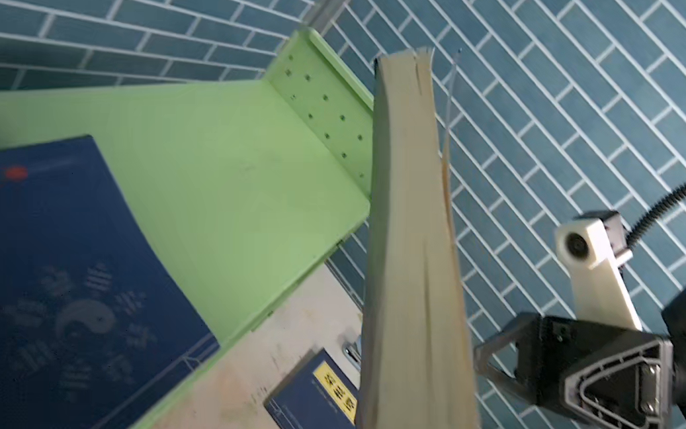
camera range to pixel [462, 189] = 79 cm
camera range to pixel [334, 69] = 51 cm
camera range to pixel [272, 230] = 39 cm
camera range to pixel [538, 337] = 32 cm
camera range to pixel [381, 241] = 9 cm
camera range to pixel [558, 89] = 68 cm
